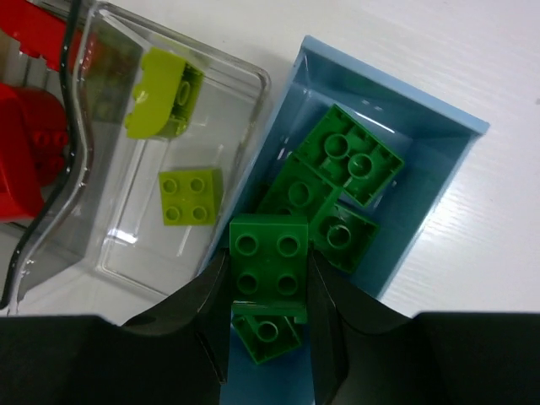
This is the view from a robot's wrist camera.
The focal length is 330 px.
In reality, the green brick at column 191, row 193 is 0.034 m wide.
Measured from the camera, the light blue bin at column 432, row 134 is 0.155 m away.
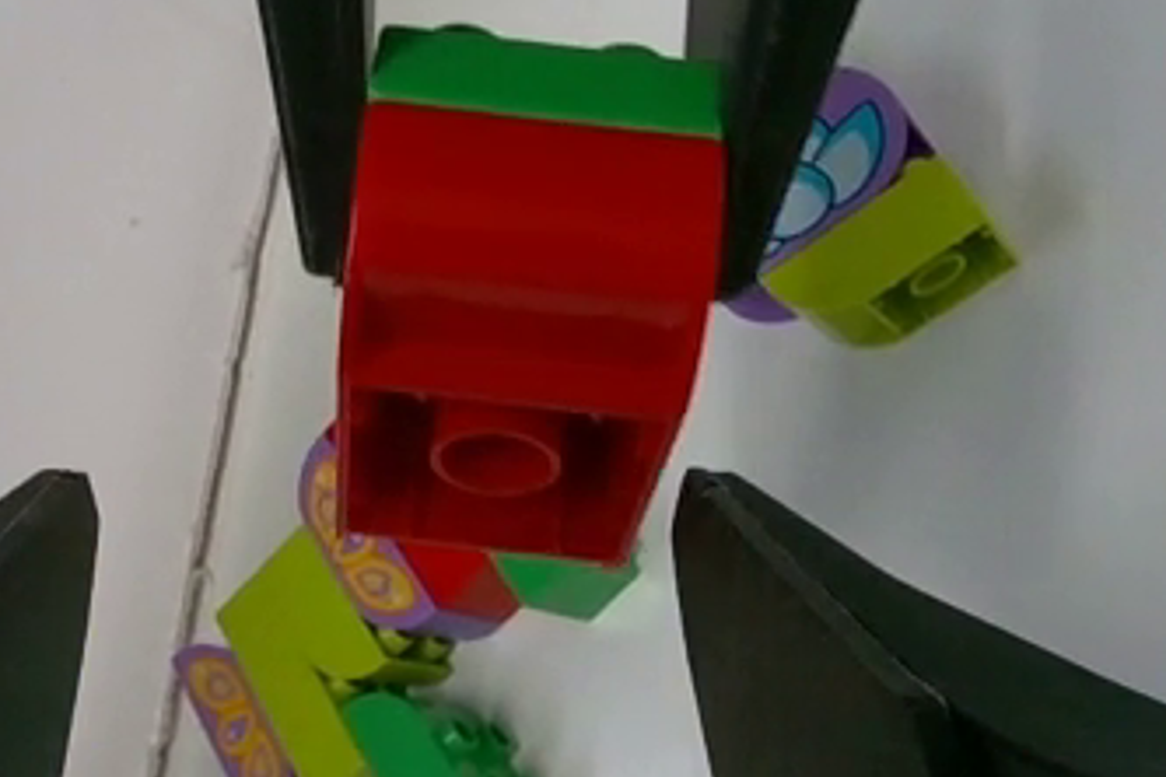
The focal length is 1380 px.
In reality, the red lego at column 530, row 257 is 0.031 m wide.
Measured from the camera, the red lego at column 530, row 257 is 0.117 m away.
